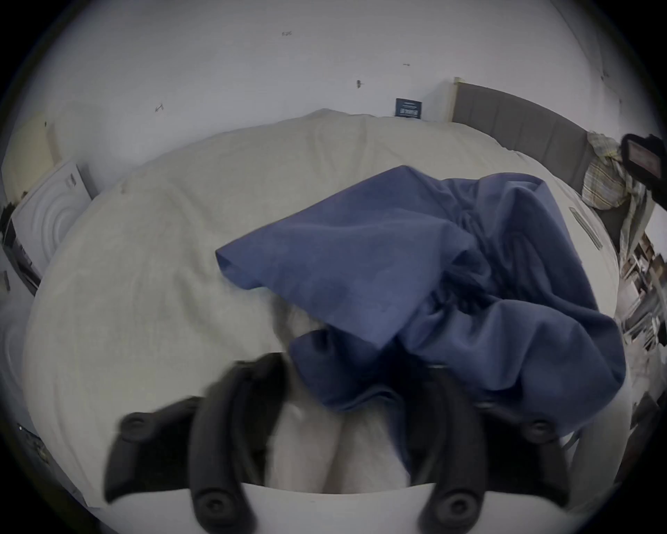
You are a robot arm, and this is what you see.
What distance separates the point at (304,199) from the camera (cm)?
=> 21.3 cm
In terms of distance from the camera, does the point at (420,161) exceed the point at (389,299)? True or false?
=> true
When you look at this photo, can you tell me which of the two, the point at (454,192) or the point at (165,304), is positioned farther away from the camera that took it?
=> the point at (454,192)
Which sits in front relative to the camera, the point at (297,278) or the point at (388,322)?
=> the point at (388,322)
